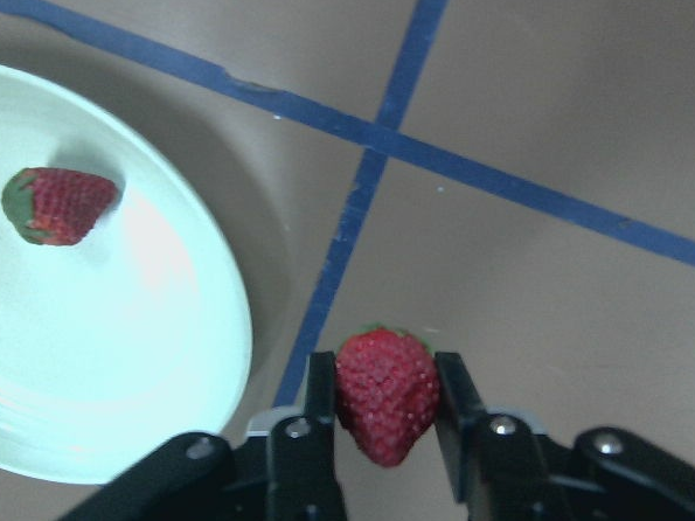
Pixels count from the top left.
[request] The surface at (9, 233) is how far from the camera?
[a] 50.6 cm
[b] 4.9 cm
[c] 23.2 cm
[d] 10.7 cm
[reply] c
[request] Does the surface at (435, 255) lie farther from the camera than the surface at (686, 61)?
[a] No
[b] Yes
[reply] b
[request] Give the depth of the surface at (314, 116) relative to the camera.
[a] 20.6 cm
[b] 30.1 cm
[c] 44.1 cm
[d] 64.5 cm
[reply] a
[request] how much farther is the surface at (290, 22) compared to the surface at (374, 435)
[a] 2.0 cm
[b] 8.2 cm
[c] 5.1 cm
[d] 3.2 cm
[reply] c
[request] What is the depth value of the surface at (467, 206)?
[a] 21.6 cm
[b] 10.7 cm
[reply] a
